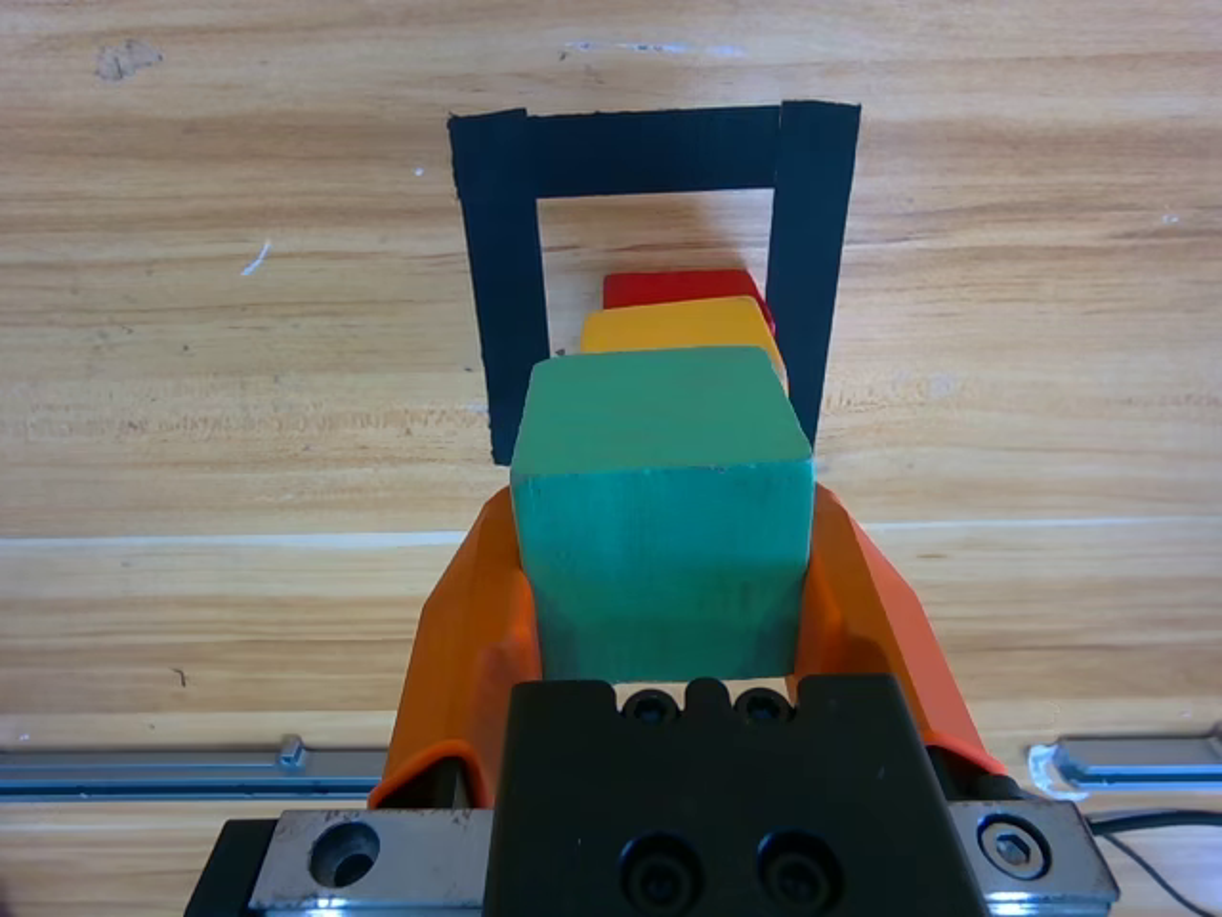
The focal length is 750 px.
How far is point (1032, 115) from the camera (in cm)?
18.5
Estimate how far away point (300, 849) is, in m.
0.076
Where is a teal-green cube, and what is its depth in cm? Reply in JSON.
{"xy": [663, 469], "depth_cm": 10.4}
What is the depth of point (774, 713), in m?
0.080
